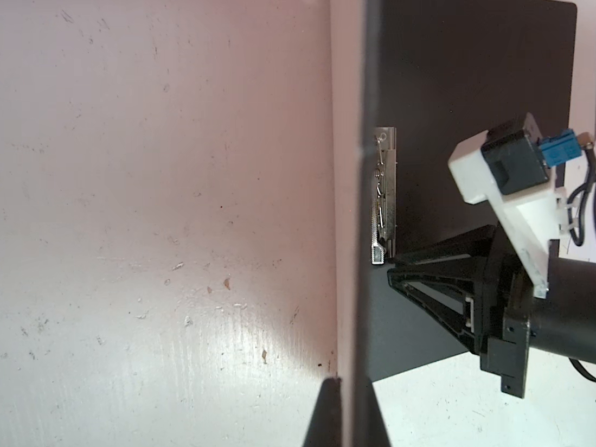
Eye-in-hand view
camera to point (510, 356) distance pls
Answer in millimetres. 207 millimetres
Check: point (502, 133) nearer than 110 millimetres to camera? no
What depth would a depth sensor at the camera report for point (441, 383)? Answer in millimetres. 346 millimetres
Please give distance of point (265, 276) from point (502, 133). Answer in millimetres. 181 millimetres
